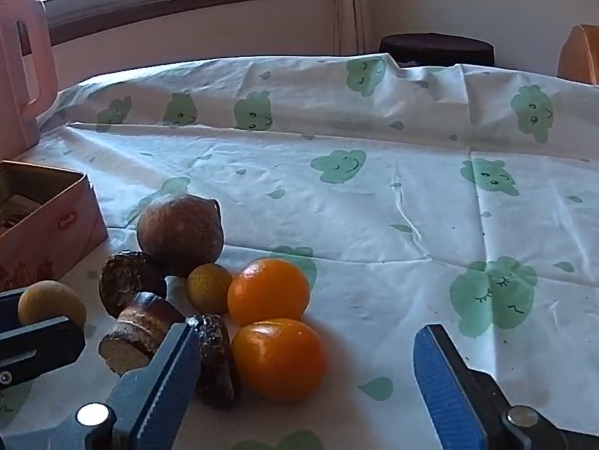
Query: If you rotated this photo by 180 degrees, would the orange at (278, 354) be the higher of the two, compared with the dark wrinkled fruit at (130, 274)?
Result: Yes.
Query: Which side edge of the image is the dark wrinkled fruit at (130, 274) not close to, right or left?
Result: Right.
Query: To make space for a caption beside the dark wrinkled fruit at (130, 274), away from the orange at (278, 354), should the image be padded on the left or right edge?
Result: Left.
